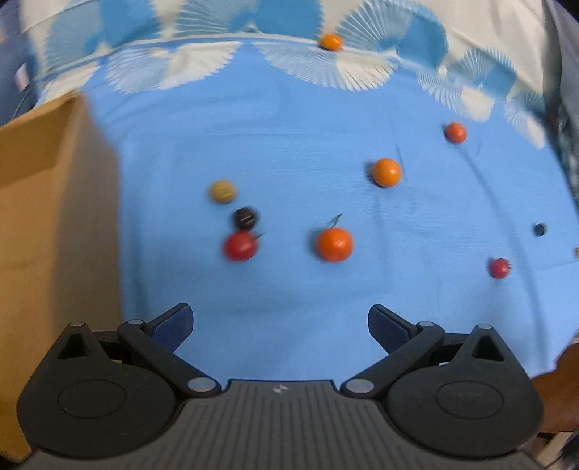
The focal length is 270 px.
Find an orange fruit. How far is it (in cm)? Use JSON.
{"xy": [334, 244], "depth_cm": 26.4}
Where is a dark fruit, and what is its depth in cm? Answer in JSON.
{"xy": [246, 218], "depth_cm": 27.4}
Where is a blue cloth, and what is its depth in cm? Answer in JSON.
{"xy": [289, 145], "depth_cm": 32.6}
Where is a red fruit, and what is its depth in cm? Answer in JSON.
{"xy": [240, 246], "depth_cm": 26.1}
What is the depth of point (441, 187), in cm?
33.8
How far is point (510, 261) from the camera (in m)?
0.311
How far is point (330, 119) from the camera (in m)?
0.350
